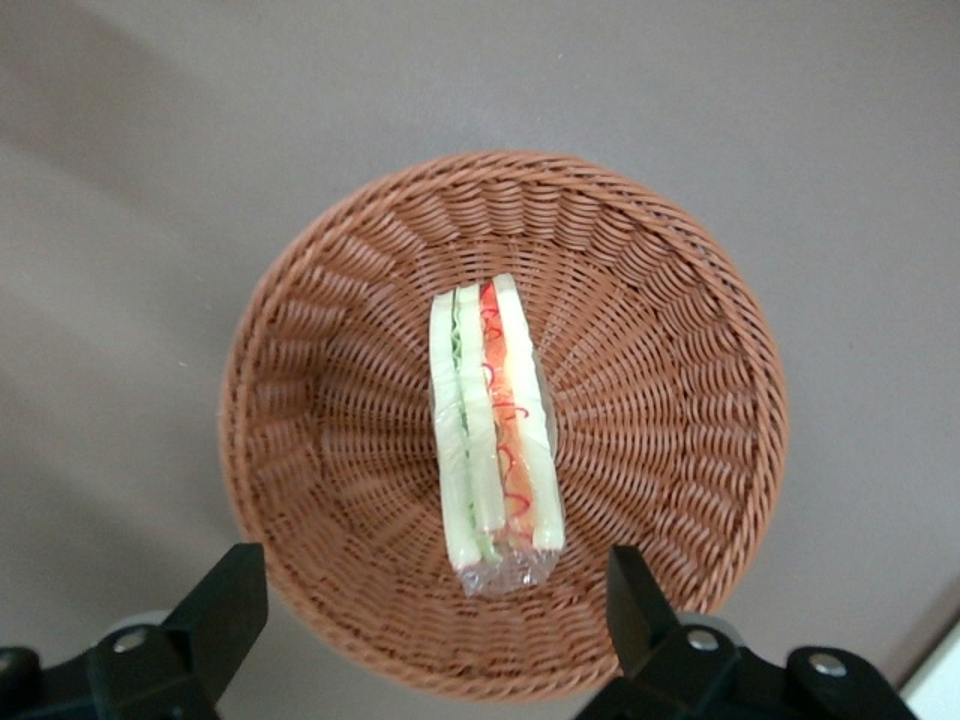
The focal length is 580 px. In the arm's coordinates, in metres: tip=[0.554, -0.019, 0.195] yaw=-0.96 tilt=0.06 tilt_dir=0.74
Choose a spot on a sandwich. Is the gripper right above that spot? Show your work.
Sandwich: pixel (495, 435)
Spot straight below the gripper: (455, 472)
Error right in the image ≈ 0.017 m
Error up in the image ≈ 0.014 m
Image right, in the arm's axes = (cos(yaw), sin(yaw)) = (cos(-0.96), sin(-0.96)) = (0.574, -0.819)
Image up, in the arm's axes = (-sin(yaw), cos(yaw)) = (0.819, 0.574)
Move = error right × image right + error up × image up = 0.017 × (0.574, -0.819) + 0.014 × (0.819, 0.574) = (0.021, -0.006) m
Target = tip + move = (0.554, -0.019) + (0.021, -0.006) = (0.575, -0.025) m
Distance to move = √(0.021² + (-0.006)²) = 0.022 m
Lined up (within 0.02 m)? 0.022 ≥ 0.02, so no
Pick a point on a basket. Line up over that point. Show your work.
Basket: pixel (660, 345)
Spot straight below the gripper: (455, 472)
Error right in the image ≈ 0.113 m
Error up in the image ≈ 0.045 m
Image right, in the arm's axes = (cos(yaw), sin(yaw)) = (cos(-0.96), sin(-0.96)) = (0.574, -0.819)
Image up, in the arm's axes = (-sin(yaw), cos(yaw)) = (0.819, 0.574)
Move = error right × image right + error up × image up = 0.113 × (0.574, -0.819) + 0.045 × (0.819, 0.574) = (0.102, -0.067) m
Target = tip + move = (0.554, -0.019) + (0.102, -0.067) = (0.656, -0.086) m
Distance to move = √(0.102² + (-0.067)²) = 0.122 m
Lined up to begin with (within 0.02 m)? 0.122 ≥ 0.02, so no
